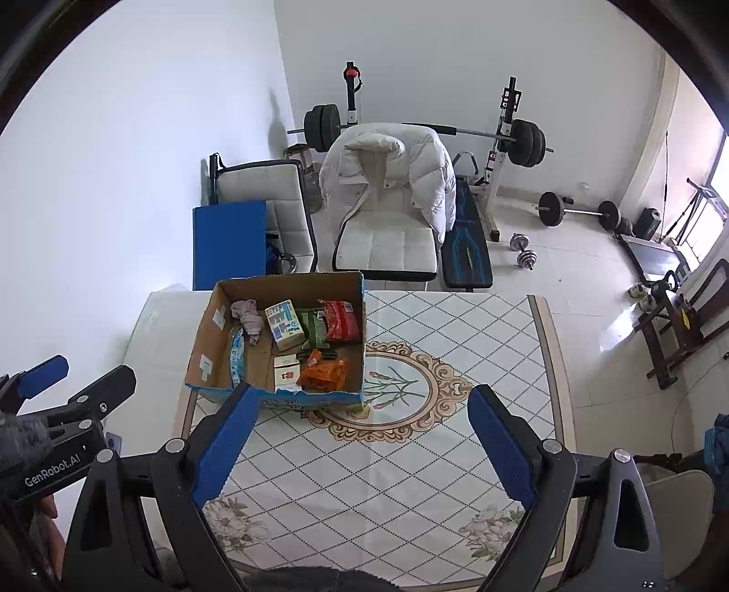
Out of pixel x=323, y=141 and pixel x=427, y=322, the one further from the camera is pixel x=323, y=141.
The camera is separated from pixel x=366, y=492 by 42.8 cm.
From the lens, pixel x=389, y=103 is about 154.5 cm away.
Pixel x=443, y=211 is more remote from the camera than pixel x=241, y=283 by 63.6 cm.
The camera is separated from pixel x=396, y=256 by 114.8 cm.
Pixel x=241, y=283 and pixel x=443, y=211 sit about 99.6 cm from each other.
